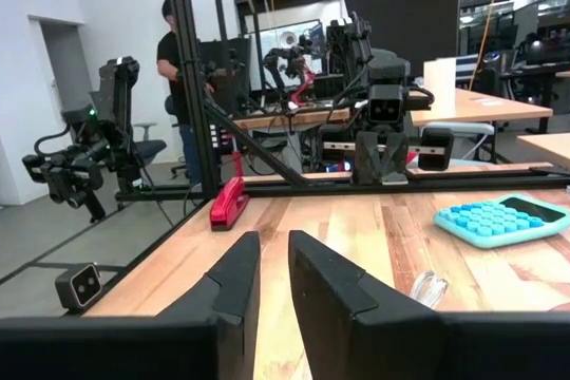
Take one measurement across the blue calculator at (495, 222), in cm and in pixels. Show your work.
Actual size: about 17.4 cm
Edges: (448, 232), (564, 208)
Size in pixels = sqrt((564 - 448)^2 + (232 - 208)^2) = 118 px
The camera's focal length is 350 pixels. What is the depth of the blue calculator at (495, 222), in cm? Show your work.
Distance = focal length * actual size / size in pixels = 350 * 17.4 / 118 = 51.6 cm
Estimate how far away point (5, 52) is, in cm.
362.1
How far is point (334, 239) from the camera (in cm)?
55.8
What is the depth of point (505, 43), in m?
3.913
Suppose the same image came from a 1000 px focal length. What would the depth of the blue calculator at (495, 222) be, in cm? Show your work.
Distance = focal length * actual size / size in pixels = 1000 * 17.4 / 118 = 147.5 cm
